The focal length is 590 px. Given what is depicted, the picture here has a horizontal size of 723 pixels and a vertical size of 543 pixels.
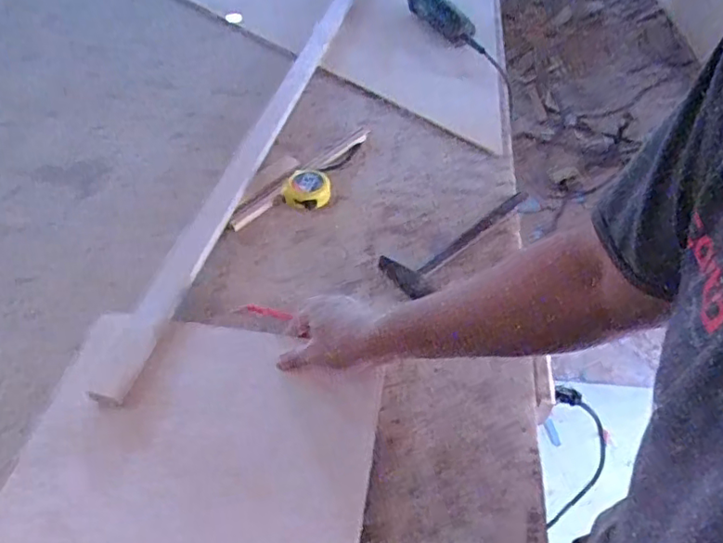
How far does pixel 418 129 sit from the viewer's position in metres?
1.022

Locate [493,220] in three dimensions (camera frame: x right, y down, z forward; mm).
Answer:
(194, -75, 871)

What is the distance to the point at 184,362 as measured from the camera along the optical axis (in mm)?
664

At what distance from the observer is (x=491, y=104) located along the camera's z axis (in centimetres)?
129.4

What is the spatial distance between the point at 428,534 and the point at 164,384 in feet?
1.037

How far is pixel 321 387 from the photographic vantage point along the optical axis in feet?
2.163

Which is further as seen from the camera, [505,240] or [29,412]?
[505,240]

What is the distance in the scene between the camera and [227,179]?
41.06 inches

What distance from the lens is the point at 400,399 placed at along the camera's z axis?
2.178 ft

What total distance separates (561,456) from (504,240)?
0.828 meters

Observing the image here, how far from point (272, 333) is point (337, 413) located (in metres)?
0.125

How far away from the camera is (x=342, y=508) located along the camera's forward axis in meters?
0.580

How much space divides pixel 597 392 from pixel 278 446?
0.922m

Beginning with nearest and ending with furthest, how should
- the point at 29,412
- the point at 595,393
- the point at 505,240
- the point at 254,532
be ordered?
the point at 254,532, the point at 29,412, the point at 505,240, the point at 595,393

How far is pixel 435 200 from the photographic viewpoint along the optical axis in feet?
2.955

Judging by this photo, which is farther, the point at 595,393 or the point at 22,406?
the point at 595,393

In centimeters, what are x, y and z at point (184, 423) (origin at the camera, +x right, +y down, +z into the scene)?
(-18.7, 16.0, 61.6)

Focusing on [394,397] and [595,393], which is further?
[595,393]

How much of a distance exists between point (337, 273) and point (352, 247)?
0.167 feet

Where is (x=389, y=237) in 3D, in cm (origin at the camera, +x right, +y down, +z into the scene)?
(4.0, -4.9, 84.2)

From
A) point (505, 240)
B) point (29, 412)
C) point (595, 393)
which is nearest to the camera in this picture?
point (29, 412)

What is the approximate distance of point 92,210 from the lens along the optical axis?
90.1cm

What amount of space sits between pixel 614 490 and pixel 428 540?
0.948 meters
